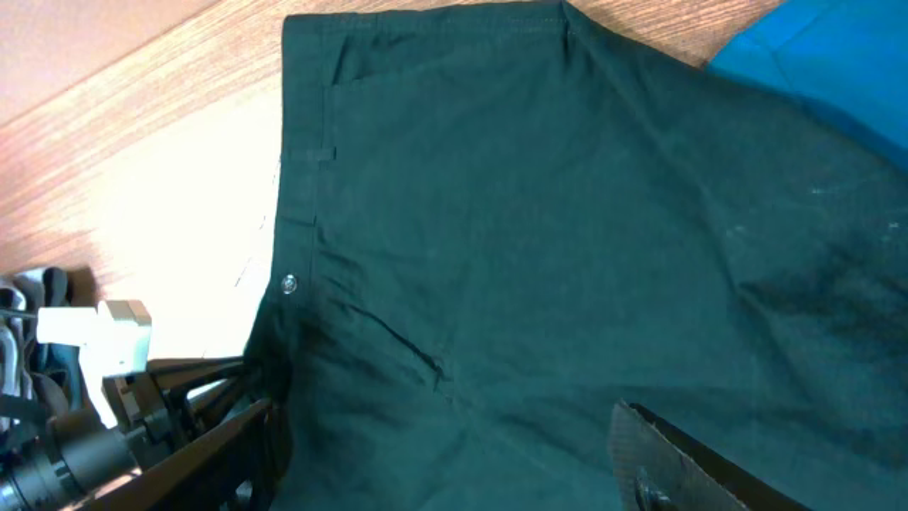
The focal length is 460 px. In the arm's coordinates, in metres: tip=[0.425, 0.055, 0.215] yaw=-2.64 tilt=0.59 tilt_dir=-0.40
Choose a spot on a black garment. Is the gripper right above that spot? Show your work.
Black garment: pixel (582, 234)
Spot straight below the gripper: (582, 317)
Gap right in the image ≈ 0.000 m
Gap up in the image ≈ 0.054 m
Image right, in the arm's axes = (cos(yaw), sin(yaw)) = (cos(-2.64), sin(-2.64)) = (-0.877, -0.481)
Image up, in the arm's axes = (-sin(yaw), cos(yaw)) = (0.481, -0.877)
Move = gap right × image right + gap up × image up = 0.000 × (-0.877, -0.481) + 0.054 × (0.481, -0.877) = (0.026, -0.047) m
Goal = tip + move = (0.425, 0.055) + (0.026, -0.047) = (0.451, 0.008) m
Distance to move = √(0.026² + (-0.047)²) = 0.054 m
Lined up (within 0.02 m)? 0.054 ≥ 0.02, so no
